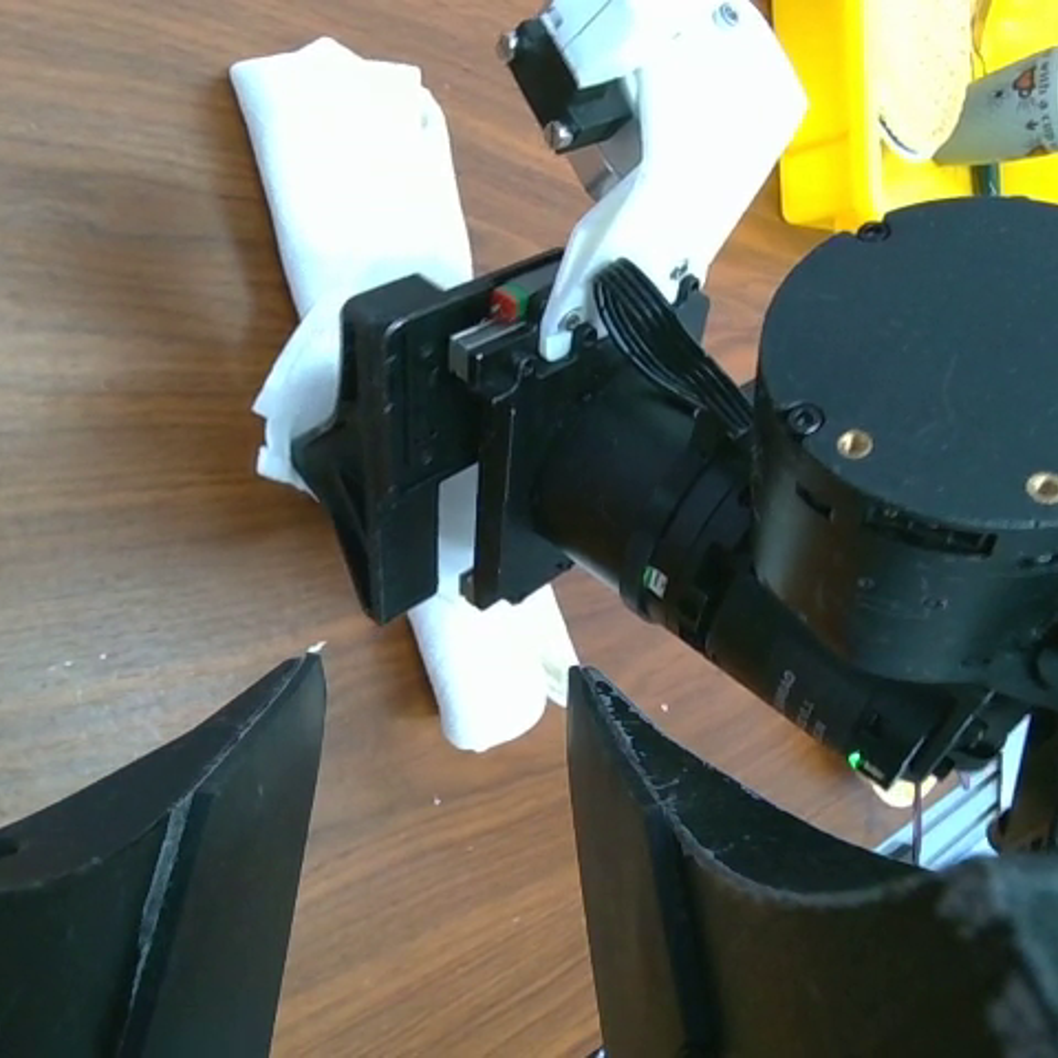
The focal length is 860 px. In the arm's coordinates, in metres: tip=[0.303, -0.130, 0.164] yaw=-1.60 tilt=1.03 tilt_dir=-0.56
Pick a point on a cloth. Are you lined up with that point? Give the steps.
Cloth: at (351, 142)
Spot straight below the gripper: (137, 611)
Offset right in the image ~ 0.057 m
Offset up in the image ~ 0.152 m
Image right, in the arm's axes = (cos(yaw), sin(yaw)) = (cos(-1.60), sin(-1.60)) = (-0.029, -1.000)
Image up, in the arm's axes = (-sin(yaw), cos(yaw)) = (1.000, -0.029)
Move = offset right * image right + offset up * image up = 0.057 * (-0.029, -1.000) + 0.152 * (1.000, -0.029) = (0.150, -0.061) m
Goal = tip + move = (0.303, -0.130) + (0.150, -0.061) = (0.453, -0.191) m
Distance to move = sqrt(0.150**2 + (-0.061)**2) = 0.162 m
Lined up (within 0.02 m)? 0.162 >= 0.02, so no
